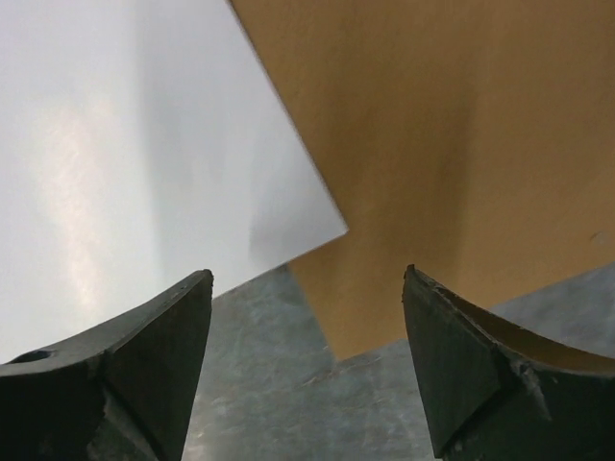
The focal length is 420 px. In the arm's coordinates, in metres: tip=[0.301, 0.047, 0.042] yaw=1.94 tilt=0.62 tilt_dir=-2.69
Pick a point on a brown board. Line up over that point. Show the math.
Brown board: at (506, 120)
Spot straight below the gripper: (312, 250)
Offset right in the image ≈ 0.076 m
Offset up in the image ≈ 0.054 m
Image right, in the arm's axes = (cos(yaw), sin(yaw)) = (cos(1.94), sin(1.94)) = (-0.361, 0.933)
Image up, in the arm's axes = (-sin(yaw), cos(yaw)) = (-0.933, -0.361)
Move = offset right * image right + offset up * image up = 0.076 * (-0.361, 0.933) + 0.054 * (-0.933, -0.361) = (-0.078, 0.051) m
Target = tip + move = (0.301, 0.047) + (-0.078, 0.051) = (0.223, 0.098) m
Distance to move = sqrt((-0.078)^2 + 0.051^2) = 0.093 m
Lined up before the move (within 0.02 m)? 0.093 >= 0.02, so no
